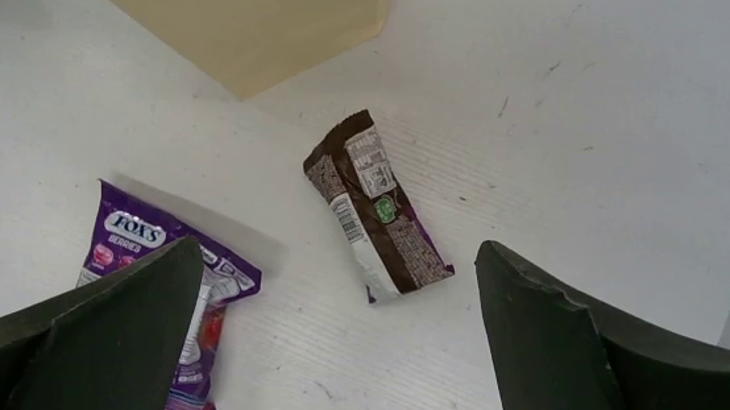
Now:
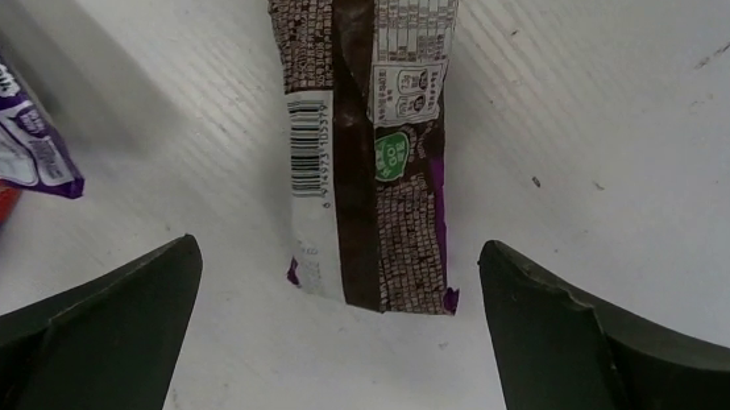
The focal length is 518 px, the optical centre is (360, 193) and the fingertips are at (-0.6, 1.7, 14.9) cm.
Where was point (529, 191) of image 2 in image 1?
[461, 204]
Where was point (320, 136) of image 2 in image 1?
[350, 212]
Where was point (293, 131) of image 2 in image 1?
[338, 215]
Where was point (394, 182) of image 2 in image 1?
[392, 221]
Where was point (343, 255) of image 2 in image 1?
[384, 262]
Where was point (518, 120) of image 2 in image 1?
[437, 175]
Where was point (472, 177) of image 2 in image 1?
[431, 211]
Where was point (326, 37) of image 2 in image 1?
[335, 173]
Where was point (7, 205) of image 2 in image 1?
[219, 327]
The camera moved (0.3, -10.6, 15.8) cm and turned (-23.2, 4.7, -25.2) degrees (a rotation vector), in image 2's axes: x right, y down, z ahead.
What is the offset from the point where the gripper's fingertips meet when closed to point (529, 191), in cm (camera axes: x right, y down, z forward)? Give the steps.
In image 1: (461, 204)
Lens distortion: small
With the camera's turn undone = (461, 204) rotated by (23.2, -4.7, 25.2) degrees = (455, 29)
Shift in y = 29 - 191 = -162 px
Pixels from centre = 29 - 193 = -164 px
Depth = (focal length * move down - pixels from centre * move ahead) / shift = (518 * (-10.6) - (-164) * 15.8) / (-162) = (-5490.8 - (-2591.2)) / (-162) = -2899.6 / (-162) = 17.9 cm
Right of the camera = (x - centre x) * depth / focal length = (529 - 360) * 17.9 / 518 = 5.8 cm
Down from the camera = (y - centre y) * depth / focal length = (191 - 193) * 17.9 / 518 = -0.1 cm
Offset = (right, down, depth) - fingertips = (5.8, -0.1, 17.9) - (-0.6, 1.7, 14.9) = (6.4, -1.8, 3.0) cm
Between the fingers? no
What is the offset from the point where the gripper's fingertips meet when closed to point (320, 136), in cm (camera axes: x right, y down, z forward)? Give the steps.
In image 1: (350, 212)
Lens distortion: small
With the camera's turn undone = (350, 212) rotated by (23.2, -4.7, 25.2) degrees = (347, -17)
Shift in y = -17 - 136 = -153 px
Pixels from centre = -17 - 193 = -210 px
Depth = (focal length * move down - pixels from centre * move ahead) / shift = (518 * (-10.6) - (-210) * 15.8) / (-153) = (-5490.8 - (-3318)) / (-153) = -2172.8 / (-153) = 14.2 cm
Right of the camera = (x - centre x) * depth / focal length = (320 - 360) * 14.2 / 518 = -1.1 cm
Down from the camera = (y - centre y) * depth / focal length = (136 - 193) * 14.2 / 518 = -1.6 cm
Offset = (right, down, depth) - fingertips = (-1.1, -1.6, 14.2) - (-0.6, 1.7, 14.9) = (-0.5, -3.3, -0.7) cm
Between the fingers? no
